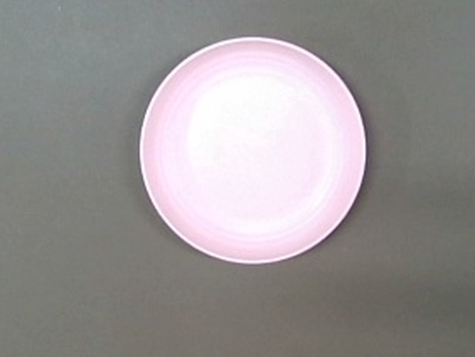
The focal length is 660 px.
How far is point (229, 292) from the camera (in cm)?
62.2
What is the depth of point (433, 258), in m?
0.605
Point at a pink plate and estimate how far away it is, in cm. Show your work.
Location: (253, 150)
Opposite edges: (140, 150), (366, 150)
Span in the image = 366 - 140 = 226 px
Actual span ~ 19.9 cm
Distance from the camera = focal length * actual span / span in the image = 660 * 19.9 / 226 = 58.1 cm
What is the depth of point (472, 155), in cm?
58.6
